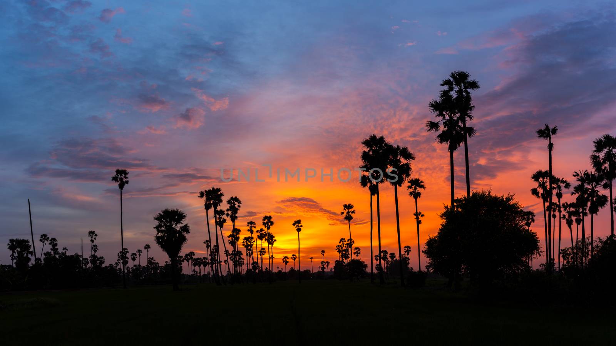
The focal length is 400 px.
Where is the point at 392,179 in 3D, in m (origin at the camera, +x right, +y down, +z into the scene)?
(12.84, 1.02, 60.19)

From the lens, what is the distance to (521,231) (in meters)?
33.8

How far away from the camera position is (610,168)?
5175 cm

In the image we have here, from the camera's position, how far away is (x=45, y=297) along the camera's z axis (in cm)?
4703

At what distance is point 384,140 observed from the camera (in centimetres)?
6219

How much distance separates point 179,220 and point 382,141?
39.1m

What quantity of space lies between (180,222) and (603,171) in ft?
219

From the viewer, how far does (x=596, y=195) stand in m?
62.8

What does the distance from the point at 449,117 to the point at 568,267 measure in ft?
67.2

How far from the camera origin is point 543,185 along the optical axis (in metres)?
74.5

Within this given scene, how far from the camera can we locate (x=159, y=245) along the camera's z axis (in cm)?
7025

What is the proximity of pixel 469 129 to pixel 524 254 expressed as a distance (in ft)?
49.8

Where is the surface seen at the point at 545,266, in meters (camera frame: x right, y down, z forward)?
(22.25, 8.79, 37.12)

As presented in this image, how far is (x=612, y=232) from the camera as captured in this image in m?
49.1

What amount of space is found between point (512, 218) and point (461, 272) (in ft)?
21.6

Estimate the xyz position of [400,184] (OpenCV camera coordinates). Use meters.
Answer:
(14.08, 1.78, 60.00)

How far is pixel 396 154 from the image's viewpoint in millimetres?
61062
